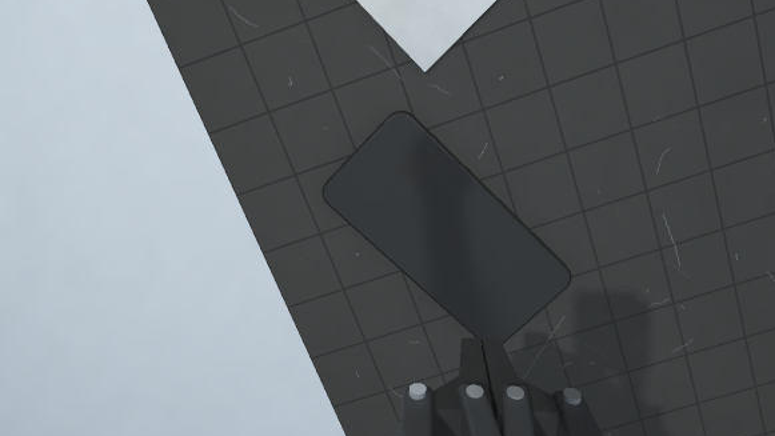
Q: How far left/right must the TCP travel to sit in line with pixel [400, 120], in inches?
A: Left: 1.3 inches
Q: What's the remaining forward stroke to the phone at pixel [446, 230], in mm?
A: 127 millimeters
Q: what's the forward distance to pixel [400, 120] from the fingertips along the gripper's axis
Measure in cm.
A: 12.8 centimeters
